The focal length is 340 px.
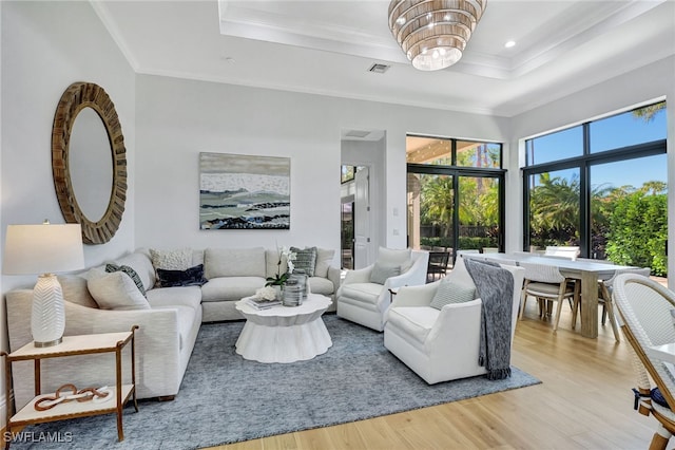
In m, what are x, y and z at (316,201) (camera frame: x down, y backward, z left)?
(-0.38, -5.39, 0.33)

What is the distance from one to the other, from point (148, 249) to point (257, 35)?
117 inches

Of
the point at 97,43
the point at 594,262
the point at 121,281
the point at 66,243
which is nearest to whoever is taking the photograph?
the point at 66,243

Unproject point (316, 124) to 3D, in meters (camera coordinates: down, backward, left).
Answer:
(-1.61, -5.38, 0.33)

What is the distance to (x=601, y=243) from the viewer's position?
16.9 ft

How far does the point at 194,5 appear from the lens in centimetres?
326

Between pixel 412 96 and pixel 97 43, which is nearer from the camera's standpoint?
pixel 97 43

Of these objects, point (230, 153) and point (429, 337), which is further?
point (230, 153)

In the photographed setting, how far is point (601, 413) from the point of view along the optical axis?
7.30 ft

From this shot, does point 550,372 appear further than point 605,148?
No

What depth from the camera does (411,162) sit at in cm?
611

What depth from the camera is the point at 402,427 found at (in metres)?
2.07

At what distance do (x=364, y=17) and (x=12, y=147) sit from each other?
340 cm

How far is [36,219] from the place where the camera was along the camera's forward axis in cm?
239

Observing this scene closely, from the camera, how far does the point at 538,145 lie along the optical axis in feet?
20.3

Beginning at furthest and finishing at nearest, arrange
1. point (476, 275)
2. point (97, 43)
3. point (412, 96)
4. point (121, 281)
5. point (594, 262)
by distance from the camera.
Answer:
point (412, 96) → point (594, 262) → point (97, 43) → point (476, 275) → point (121, 281)

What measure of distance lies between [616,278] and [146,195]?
505 cm

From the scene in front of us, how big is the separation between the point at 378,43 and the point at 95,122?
3299 mm

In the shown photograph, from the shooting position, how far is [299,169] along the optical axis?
529 centimetres

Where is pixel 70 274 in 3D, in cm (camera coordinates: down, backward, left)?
(40, -278, 220)

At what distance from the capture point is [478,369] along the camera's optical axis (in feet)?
8.82

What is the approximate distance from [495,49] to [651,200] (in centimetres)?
294

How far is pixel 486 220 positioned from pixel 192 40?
5744mm
